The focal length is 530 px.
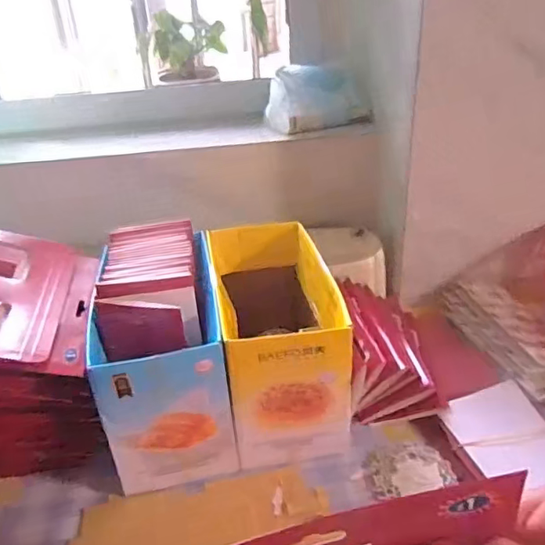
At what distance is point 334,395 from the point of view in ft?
1.604

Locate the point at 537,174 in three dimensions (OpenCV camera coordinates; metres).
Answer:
(0.348, -0.129, 0.698)

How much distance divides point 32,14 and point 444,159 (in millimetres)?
780

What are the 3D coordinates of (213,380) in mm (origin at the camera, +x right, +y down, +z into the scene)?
(-51, 92, 456)

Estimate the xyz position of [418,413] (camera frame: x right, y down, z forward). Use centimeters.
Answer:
(15.1, 14.5, 54.9)

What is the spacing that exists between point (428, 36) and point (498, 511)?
1.653ft

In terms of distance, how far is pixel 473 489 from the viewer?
0.764ft

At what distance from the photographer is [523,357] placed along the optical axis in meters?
0.604

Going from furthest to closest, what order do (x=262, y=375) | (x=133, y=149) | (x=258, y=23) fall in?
(x=258, y=23), (x=133, y=149), (x=262, y=375)

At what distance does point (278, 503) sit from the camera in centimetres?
48.4

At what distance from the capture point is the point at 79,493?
50.2 centimetres

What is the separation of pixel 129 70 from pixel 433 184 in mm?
675

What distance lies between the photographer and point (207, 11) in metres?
1.005

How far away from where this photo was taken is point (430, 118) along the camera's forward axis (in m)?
0.620

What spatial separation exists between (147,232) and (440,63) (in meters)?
0.379

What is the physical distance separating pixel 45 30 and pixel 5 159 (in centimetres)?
36.4

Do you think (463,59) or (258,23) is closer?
(463,59)

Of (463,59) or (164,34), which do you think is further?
(164,34)

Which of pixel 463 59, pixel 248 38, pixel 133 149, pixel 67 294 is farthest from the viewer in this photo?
pixel 248 38

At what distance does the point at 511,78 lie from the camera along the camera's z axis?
2.058 ft

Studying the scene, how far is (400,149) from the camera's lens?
0.651m

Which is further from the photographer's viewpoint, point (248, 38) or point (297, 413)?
point (248, 38)

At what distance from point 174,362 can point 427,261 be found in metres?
0.403
